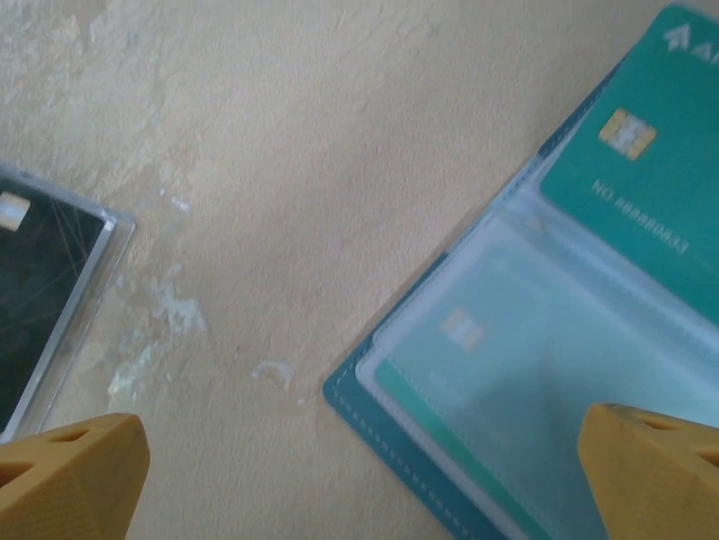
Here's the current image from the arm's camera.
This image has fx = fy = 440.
[INFO] point x=265, y=203 range from camera: 0.163 m
[INFO] the table at x=337, y=169 distance from viewpoint: 0.160 m
[INFO] the card holder at x=494, y=371 depth value: 0.121 m
[INFO] measured distance point x=233, y=516 to the card holder at x=494, y=371: 0.092 m
